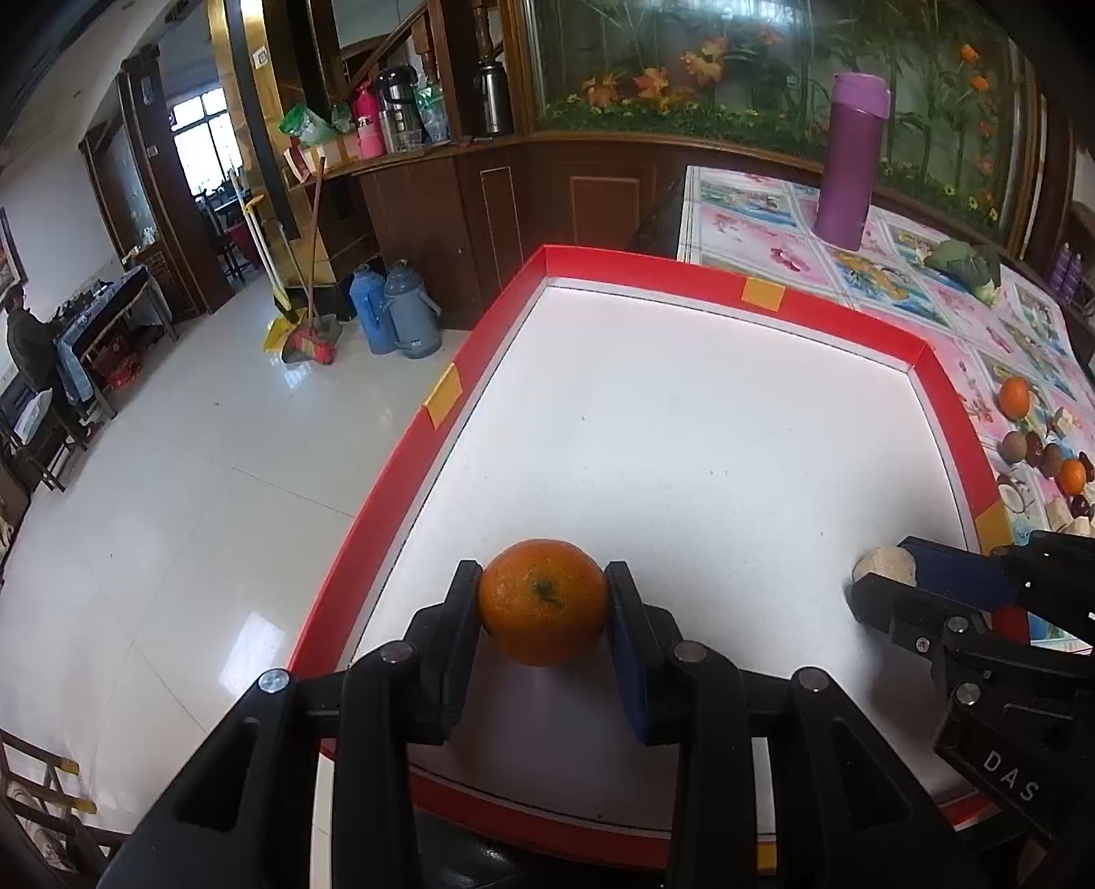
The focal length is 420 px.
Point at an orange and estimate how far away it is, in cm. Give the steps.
Pixel: (541, 591)
Edges: (479, 602), (607, 602)
Size in the image = 607 − 479 = 128 px
Real size ≈ 3.3 cm
Distance = focal length × real size / size in the image = 420 × 3.3 / 128 = 10.8 cm
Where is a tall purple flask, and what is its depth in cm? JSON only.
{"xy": [846, 199], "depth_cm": 30.5}
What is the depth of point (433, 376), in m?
1.485
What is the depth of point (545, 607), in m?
0.097
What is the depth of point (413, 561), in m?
0.140
